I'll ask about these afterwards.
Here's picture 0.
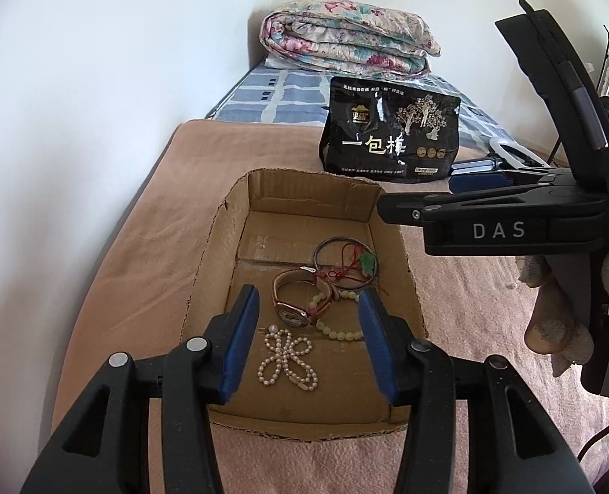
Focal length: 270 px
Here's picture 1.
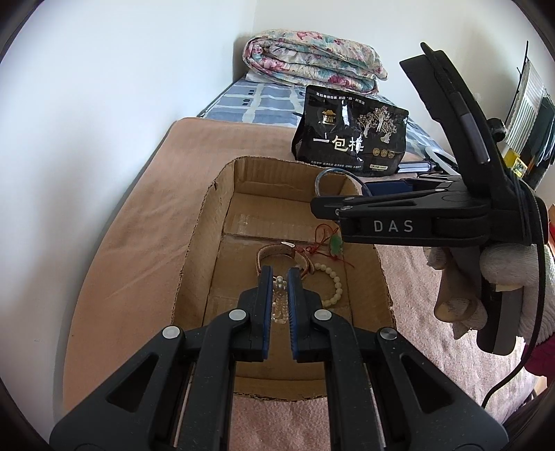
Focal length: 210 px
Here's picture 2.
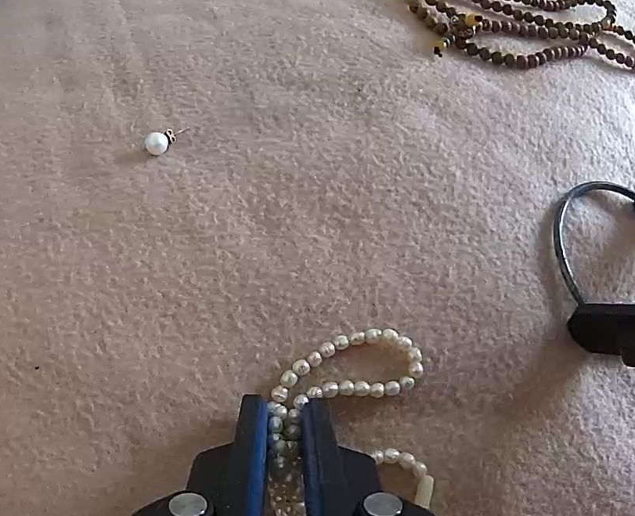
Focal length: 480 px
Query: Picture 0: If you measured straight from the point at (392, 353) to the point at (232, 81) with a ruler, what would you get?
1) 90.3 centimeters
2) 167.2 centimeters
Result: 1
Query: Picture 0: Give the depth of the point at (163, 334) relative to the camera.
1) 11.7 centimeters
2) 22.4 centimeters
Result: 2
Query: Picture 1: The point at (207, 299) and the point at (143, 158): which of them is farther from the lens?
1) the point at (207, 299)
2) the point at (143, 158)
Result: 2
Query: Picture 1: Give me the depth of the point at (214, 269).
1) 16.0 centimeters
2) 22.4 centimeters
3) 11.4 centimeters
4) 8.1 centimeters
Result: 2
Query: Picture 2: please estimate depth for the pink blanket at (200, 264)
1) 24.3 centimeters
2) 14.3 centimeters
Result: 2
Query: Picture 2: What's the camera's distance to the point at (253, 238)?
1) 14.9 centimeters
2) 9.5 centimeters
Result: 1
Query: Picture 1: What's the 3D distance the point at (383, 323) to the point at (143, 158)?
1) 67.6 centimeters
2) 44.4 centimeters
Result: 2
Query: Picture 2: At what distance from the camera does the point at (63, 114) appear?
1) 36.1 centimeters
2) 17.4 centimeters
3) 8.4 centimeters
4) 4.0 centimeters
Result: 2
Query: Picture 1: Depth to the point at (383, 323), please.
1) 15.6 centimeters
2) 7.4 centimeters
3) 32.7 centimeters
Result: 1
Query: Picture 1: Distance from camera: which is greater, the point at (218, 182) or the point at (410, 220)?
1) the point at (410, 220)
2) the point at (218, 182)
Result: 2
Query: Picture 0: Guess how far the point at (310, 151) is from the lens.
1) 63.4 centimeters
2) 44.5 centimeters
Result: 2
